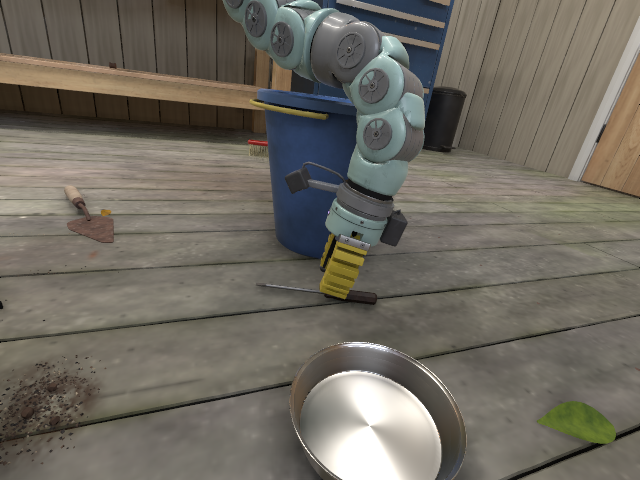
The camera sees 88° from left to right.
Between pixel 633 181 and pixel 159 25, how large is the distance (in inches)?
95.17

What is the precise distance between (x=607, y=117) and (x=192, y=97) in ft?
6.488

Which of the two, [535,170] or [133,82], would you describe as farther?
[535,170]

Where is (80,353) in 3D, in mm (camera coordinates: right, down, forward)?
(-250, 119, 348)

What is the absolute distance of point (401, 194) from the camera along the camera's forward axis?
108.9 cm

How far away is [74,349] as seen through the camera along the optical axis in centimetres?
35.1

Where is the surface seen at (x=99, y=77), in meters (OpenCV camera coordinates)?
(-0.816, -0.601, 1.231)

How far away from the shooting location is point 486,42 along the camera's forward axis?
2.296 m

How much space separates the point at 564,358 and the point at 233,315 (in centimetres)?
44.0

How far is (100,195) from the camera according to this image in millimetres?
753

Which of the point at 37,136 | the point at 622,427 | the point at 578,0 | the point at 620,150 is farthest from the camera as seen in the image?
the point at 578,0

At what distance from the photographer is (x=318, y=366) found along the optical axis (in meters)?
0.334

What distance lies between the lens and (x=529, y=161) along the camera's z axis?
205.4 cm

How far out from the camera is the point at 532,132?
202.9 cm

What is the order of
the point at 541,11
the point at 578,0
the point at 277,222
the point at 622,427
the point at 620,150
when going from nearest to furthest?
the point at 622,427 < the point at 277,222 < the point at 620,150 < the point at 578,0 < the point at 541,11

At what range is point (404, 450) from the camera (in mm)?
283

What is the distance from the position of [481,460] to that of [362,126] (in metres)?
0.335

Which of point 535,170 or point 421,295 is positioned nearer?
point 421,295

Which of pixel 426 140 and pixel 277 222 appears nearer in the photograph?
pixel 277 222

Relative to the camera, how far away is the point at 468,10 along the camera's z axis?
7.075ft

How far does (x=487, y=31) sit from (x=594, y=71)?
2.714ft

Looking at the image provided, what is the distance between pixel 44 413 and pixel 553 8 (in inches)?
105.26

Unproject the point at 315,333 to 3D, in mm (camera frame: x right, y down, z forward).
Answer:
(-6, 118, 422)
